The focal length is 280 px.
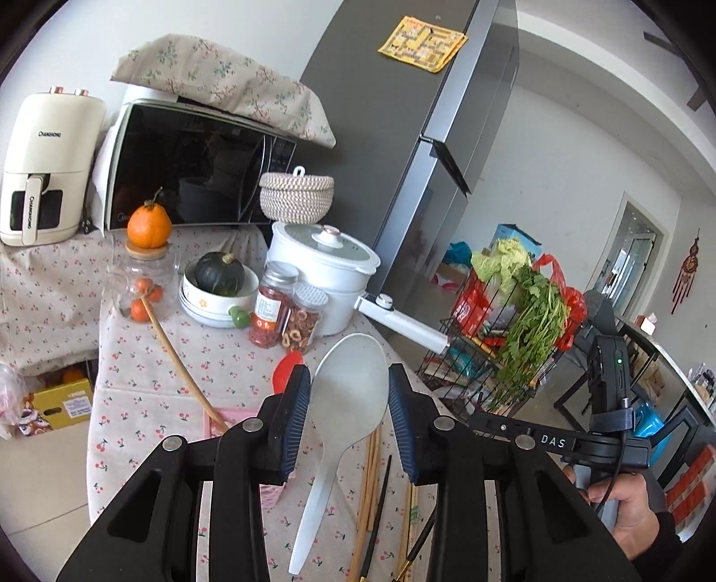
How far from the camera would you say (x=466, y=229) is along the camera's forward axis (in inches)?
111.85

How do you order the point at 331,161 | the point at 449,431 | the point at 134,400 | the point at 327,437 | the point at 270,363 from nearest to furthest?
the point at 449,431 → the point at 327,437 → the point at 134,400 → the point at 270,363 → the point at 331,161

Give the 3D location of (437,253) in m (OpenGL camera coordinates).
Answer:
(0.454, 0.252, -1.351)

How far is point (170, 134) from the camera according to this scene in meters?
0.366

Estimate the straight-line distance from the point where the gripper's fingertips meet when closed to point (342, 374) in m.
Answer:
0.004

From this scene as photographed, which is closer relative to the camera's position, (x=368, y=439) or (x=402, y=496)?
(x=402, y=496)

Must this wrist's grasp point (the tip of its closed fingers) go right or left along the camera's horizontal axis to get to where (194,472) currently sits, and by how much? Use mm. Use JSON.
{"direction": "left", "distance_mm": 47}

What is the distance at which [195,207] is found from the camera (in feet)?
1.718

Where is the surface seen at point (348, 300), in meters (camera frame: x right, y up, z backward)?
(-0.003, 0.004, -0.546)

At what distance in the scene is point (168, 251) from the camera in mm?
408

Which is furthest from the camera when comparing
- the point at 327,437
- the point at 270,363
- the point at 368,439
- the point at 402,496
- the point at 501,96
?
the point at 501,96

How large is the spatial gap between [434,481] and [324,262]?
43.5 cm

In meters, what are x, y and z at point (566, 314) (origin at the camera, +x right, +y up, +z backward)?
(0.426, -0.024, -0.417)

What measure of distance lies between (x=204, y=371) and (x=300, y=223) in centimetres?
38.8

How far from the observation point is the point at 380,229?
77.7cm

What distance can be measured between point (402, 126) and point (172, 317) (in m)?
0.760

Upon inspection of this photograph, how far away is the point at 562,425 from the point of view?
1176 millimetres

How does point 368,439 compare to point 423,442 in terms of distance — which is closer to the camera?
point 423,442

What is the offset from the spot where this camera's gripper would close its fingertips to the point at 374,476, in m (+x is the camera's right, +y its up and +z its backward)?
(0.033, -0.199, -0.185)

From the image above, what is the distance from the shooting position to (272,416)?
0.275 feet

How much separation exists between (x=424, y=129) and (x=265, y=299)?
2.069 ft

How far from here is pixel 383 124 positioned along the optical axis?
2.280 ft

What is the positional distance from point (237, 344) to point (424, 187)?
0.607 meters

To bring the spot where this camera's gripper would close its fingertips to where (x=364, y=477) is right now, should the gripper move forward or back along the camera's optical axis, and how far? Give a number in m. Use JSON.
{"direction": "forward", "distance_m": 0.188}

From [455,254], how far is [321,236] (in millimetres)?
2522

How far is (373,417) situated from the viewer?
125 mm

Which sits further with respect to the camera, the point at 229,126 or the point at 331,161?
the point at 331,161
